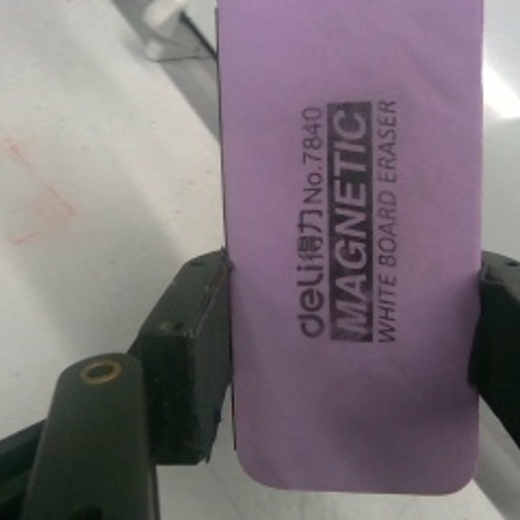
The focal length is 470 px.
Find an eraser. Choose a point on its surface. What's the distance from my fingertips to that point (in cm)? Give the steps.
Where the fingertips would meet: at (343, 295), depth: about 11.2 cm
Eraser: at (354, 98), depth: about 8.3 cm
Ahead = object depth - fingertip depth = 8.3 - 11.2 = -2.9 cm
Right of the fingertips: about 0.0 cm
Down from the fingertips: about -3.7 cm
Straight-line distance = sqrt(ahead^2 + right^2 + down^2) = sqrt((-2.9)^2 + 0.0^2 + (-3.7)^2) = 4.7 cm
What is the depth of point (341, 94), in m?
0.083
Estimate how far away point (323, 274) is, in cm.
8.6
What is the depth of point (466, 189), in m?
0.084
